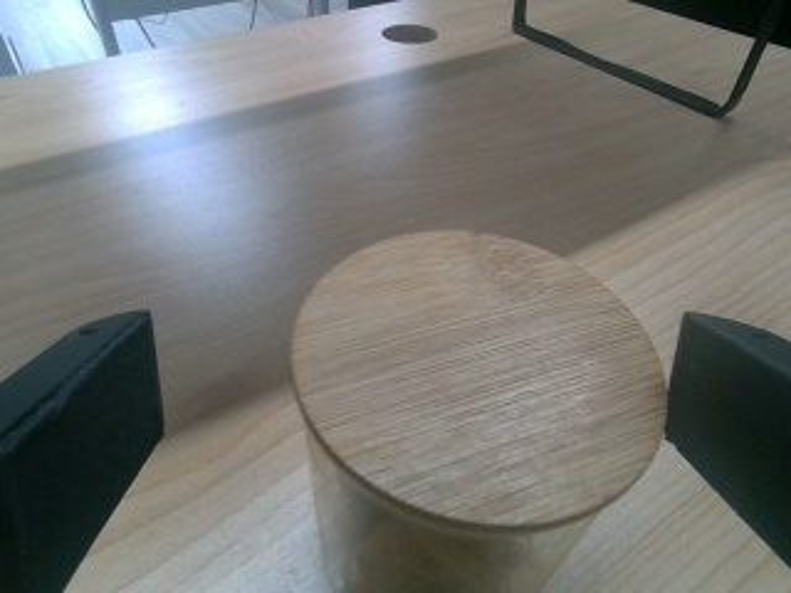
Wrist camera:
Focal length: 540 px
The real width of the round wooden lid seen at [480, 376] is roughly 62 mm.
The round wooden lid seen at [480, 376] lies at roughly 94 mm from the camera.
